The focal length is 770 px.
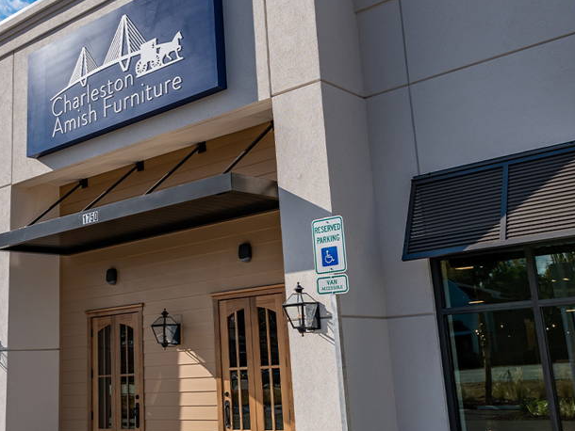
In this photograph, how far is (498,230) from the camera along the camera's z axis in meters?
7.86

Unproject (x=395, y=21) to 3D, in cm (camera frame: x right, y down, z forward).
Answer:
(131, -236, 930)

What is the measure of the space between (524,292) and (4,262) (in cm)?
788

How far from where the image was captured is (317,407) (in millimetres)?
8146

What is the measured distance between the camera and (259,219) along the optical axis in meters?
10.3

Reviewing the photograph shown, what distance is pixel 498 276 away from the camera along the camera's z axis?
8.21 metres

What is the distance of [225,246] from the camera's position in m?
10.6

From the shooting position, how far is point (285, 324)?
32.0ft

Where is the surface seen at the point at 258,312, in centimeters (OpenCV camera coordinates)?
(-38, 127, 1015)

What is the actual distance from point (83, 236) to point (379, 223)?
15.2ft

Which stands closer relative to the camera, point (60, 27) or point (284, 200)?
point (284, 200)

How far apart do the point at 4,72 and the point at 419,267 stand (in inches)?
319

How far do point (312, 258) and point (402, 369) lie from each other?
5.16 feet

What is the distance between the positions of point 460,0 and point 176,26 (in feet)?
11.8

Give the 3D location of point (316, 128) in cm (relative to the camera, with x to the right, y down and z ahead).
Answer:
(32, -97, 854)

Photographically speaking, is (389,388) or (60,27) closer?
(389,388)

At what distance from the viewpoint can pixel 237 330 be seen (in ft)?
33.9

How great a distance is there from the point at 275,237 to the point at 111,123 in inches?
112

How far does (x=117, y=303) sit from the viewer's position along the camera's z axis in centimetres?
1180

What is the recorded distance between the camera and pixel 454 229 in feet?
26.9

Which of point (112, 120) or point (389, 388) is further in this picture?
point (112, 120)
